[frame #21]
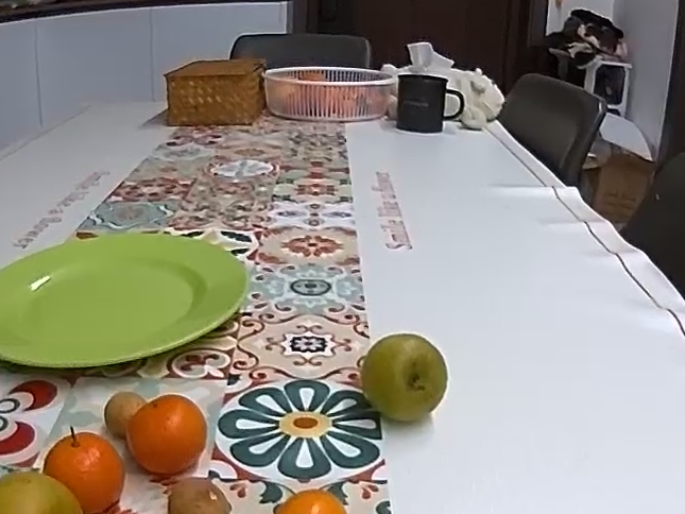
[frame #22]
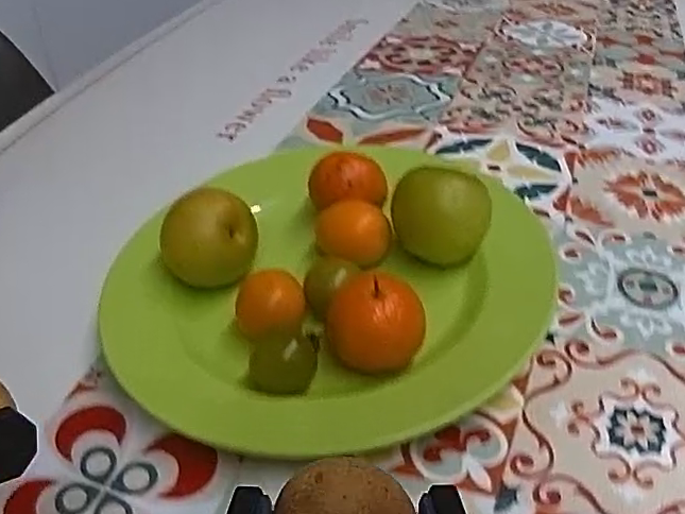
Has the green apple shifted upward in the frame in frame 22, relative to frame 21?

yes

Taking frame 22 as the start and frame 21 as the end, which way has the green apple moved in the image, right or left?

right

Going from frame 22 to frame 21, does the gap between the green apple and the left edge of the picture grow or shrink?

grow

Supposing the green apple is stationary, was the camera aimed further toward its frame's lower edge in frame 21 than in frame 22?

no

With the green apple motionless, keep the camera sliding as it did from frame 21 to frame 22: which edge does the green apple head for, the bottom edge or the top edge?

the top edge

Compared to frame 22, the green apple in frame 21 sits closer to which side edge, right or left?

right

